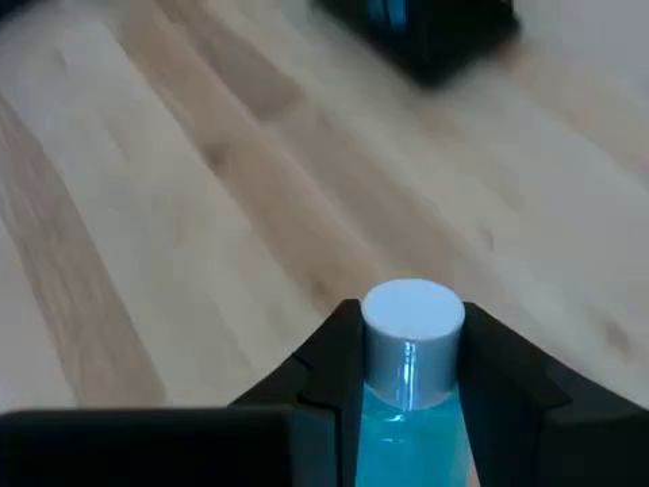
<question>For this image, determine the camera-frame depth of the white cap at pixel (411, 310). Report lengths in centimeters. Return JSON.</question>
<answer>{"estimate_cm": 9.2}</answer>
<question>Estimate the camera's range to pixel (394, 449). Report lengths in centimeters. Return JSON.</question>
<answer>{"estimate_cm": 9.9}</answer>
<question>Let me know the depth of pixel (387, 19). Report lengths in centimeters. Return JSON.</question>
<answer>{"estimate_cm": 28.1}</answer>
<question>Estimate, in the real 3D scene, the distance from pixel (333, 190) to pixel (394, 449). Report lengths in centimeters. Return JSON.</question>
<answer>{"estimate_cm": 18.0}</answer>
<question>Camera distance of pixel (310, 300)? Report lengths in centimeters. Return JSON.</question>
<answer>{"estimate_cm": 23.6}</answer>
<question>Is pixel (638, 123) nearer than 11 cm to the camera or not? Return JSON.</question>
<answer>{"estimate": false}</answer>
